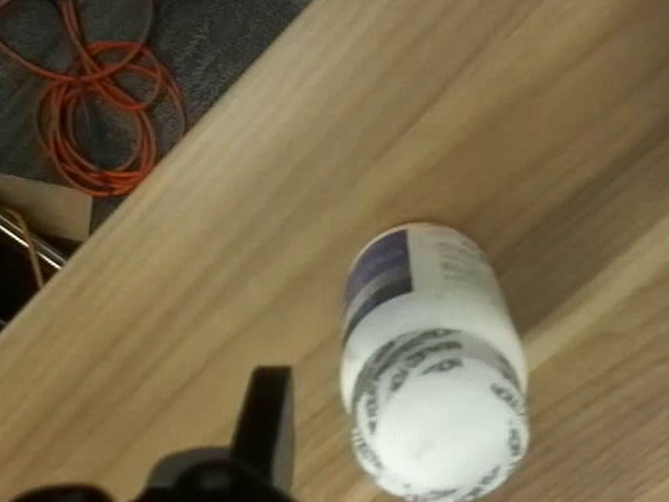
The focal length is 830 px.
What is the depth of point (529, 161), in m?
0.245
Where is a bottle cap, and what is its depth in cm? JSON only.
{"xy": [441, 426], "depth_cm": 18.3}
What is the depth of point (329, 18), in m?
0.231
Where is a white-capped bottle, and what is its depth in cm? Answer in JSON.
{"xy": [435, 371], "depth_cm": 17.8}
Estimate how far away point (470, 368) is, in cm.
17.8
